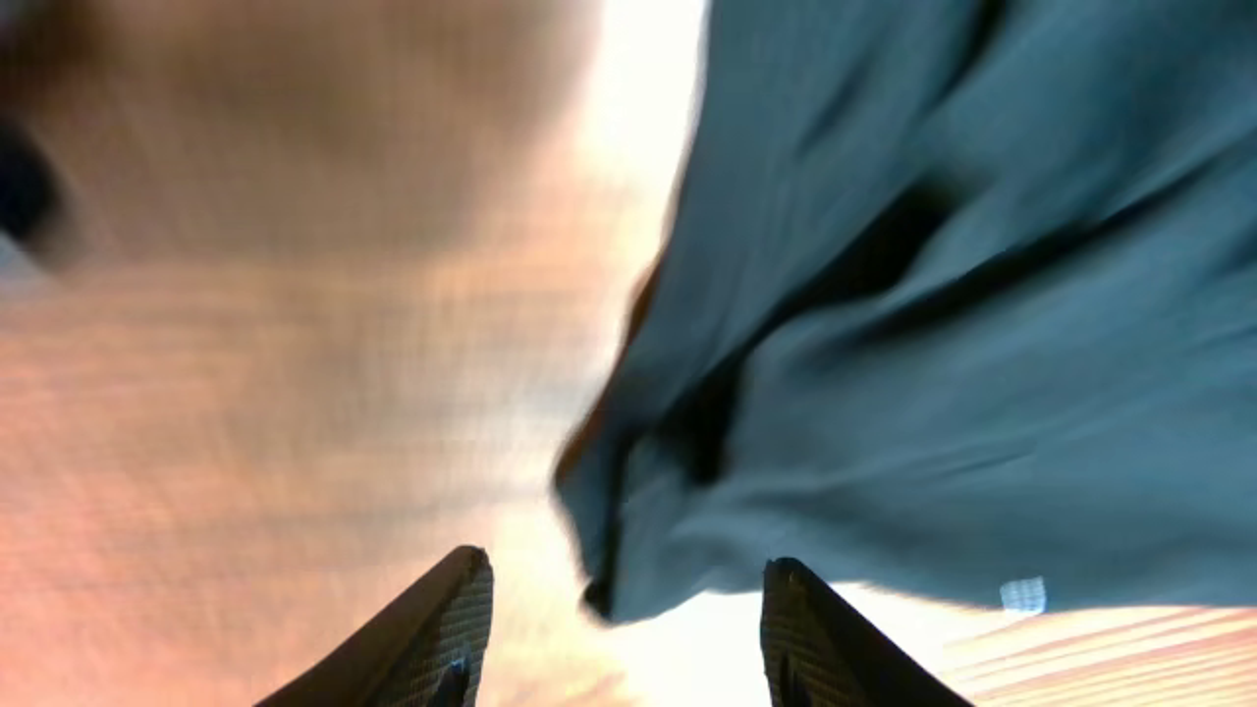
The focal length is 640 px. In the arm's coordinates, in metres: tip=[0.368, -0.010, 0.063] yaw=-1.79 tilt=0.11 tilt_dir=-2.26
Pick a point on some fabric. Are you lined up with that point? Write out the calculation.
Fabric: at (931, 401)
Where the gripper would land: (600, 350)
Offset right in the picture ≈ 0.092 m
Offset up in the picture ≈ -0.021 m
Picture right, in the arm's axes = (cos(yaw), sin(yaw)) = (cos(-1.79), sin(-1.79)) = (-0.217, -0.976)
Picture up, in the arm's axes = (-sin(yaw), cos(yaw)) = (0.976, -0.217)
Move = offset right × picture right + offset up × picture up = 0.092 × (-0.217, -0.976) + (-0.021) × (0.976, -0.217) = (-0.040, -0.085) m
Goal = tip + move = (0.368, -0.010) + (-0.040, -0.085) = (0.328, -0.095) m
Distance to move = √((-0.040)² + (-0.085)²) = 0.094 m
Lined up (within 0.02 m)? 0.094 ≥ 0.02, so no
